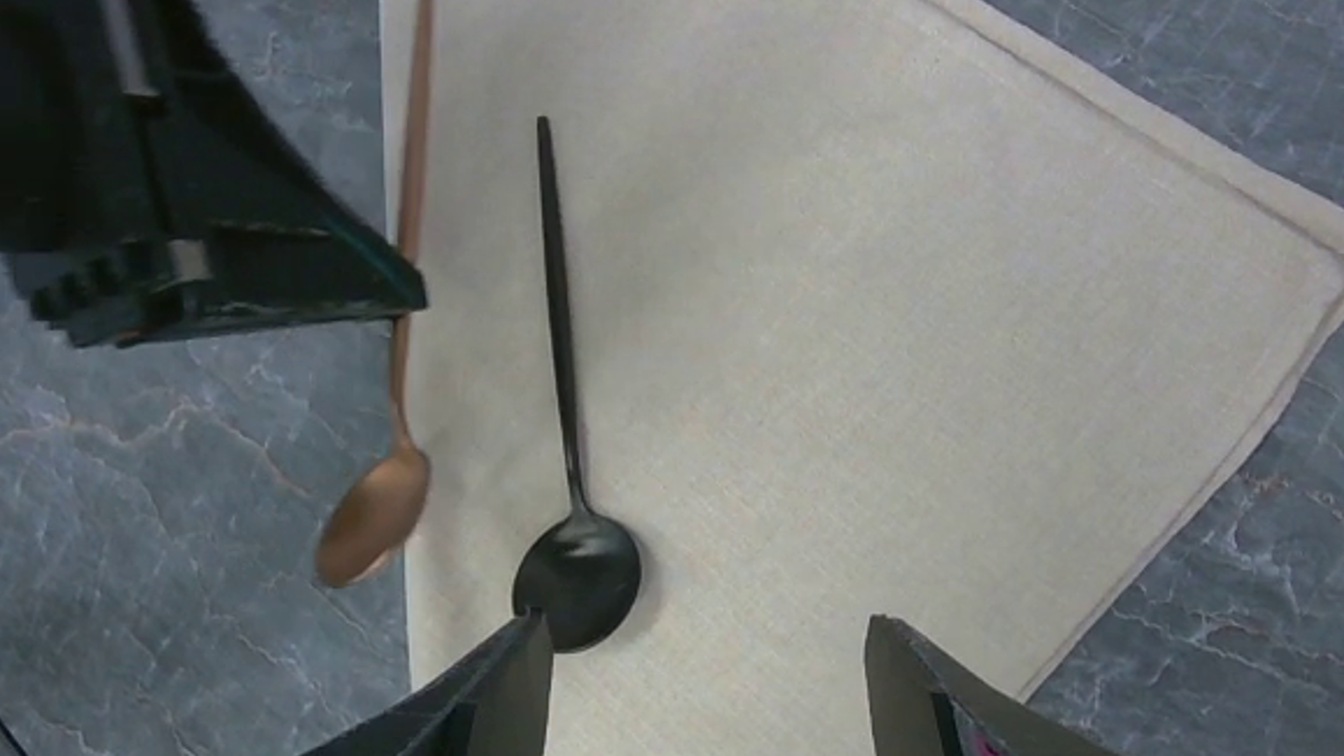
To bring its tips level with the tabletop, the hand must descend 6.9 inches.
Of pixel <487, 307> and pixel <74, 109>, pixel <487, 307> is lower.
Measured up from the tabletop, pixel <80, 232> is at 6.1 inches.
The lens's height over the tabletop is 12.6 inches.
